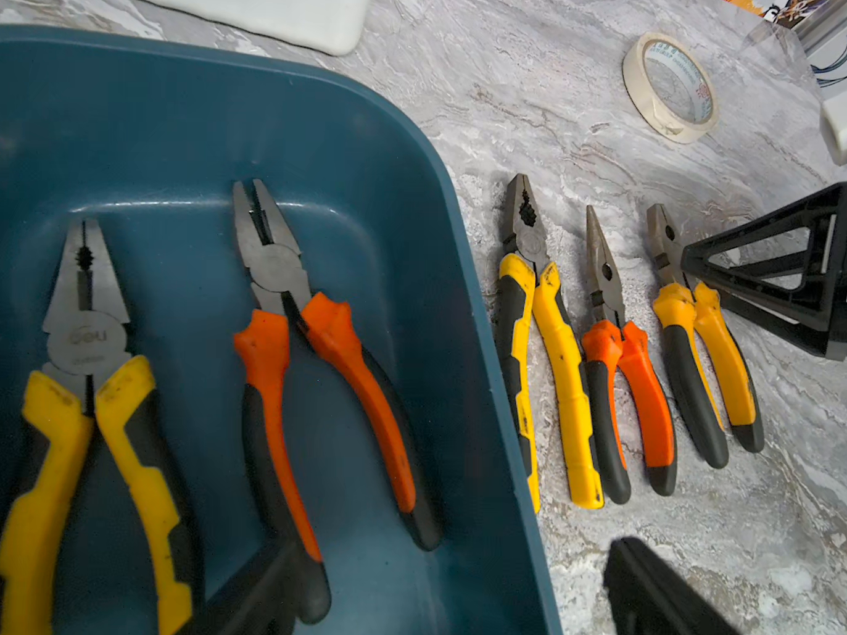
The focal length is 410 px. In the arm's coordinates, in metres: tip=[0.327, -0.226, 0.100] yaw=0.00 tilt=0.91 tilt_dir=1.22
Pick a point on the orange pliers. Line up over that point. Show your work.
Orange pliers: pixel (321, 318)
Where the gripper would land: (371, 540)
Offset right in the image ≈ -0.030 m
Offset up in the image ≈ 0.078 m
Image right, in the arm's axes = (cos(yaw), sin(yaw)) = (cos(0.00), sin(0.00)) = (1.000, 0.000)
Image up, in the arm's axes = (-sin(yaw), cos(yaw)) = (0.000, 1.000)
Move = offset right * image right + offset up * image up = -0.030 * (1.000, 0.000) + 0.078 * (0.000, 1.000) = (-0.030, 0.078) m
New position = tip + move = (0.327, -0.226) + (-0.030, 0.078) = (0.297, -0.148) m
Distance to move = sqrt((-0.030)^2 + 0.078^2) = 0.084 m
Lined up before the move (within 0.02 m)? 0.084 >= 0.02, so no
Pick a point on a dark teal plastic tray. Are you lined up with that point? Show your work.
Dark teal plastic tray: pixel (33, 128)
Where the gripper would land: (371, 540)
Offset right in the image ≈ -0.124 m
Offset up in the image ≈ 0.116 m
Image right, in the arm's axes = (cos(yaw), sin(yaw)) = (cos(0.00), sin(0.00)) = (1.000, 0.000)
Image up, in the arm's axes = (-sin(yaw), cos(yaw)) = (0.000, 1.000)
Move = offset right * image right + offset up * image up = -0.124 * (1.000, 0.000) + 0.116 * (0.000, 1.000) = (-0.124, 0.116) m
New position = tip + move = (0.327, -0.226) + (-0.124, 0.116) = (0.203, -0.110) m
Distance to move = sqrt((-0.124)^2 + 0.116^2) = 0.170 m
Lined up (within 0.02 m)? 0.170 >= 0.02, so no
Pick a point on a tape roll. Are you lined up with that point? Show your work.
Tape roll: pixel (670, 82)
Where the gripper would land: (371, 540)
Offset right in the image ≈ 0.247 m
Offset up in the image ≈ 0.344 m
Image right, in the arm's axes = (cos(yaw), sin(yaw)) = (cos(0.00), sin(0.00)) = (1.000, 0.000)
Image up, in the arm's axes = (-sin(yaw), cos(yaw)) = (0.000, 1.000)
Move = offset right * image right + offset up * image up = 0.247 * (1.000, 0.000) + 0.344 * (0.000, 1.000) = (0.247, 0.344) m
New position = tip + move = (0.327, -0.226) + (0.247, 0.344) = (0.574, 0.118) m
Distance to move = sqrt(0.247^2 + 0.344^2) = 0.423 m
Lined up (within 0.02 m)? 0.423 >= 0.02, so no
